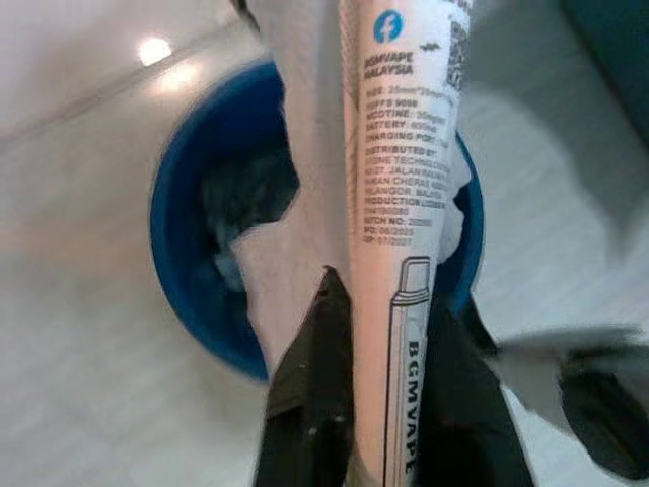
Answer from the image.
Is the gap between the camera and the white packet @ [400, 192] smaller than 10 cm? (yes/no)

Yes

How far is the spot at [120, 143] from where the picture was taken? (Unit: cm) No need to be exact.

61 cm

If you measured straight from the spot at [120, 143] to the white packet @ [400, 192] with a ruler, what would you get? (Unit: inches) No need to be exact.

25 in

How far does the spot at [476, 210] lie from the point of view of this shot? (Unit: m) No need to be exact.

0.37 m

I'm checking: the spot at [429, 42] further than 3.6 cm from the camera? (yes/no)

Yes

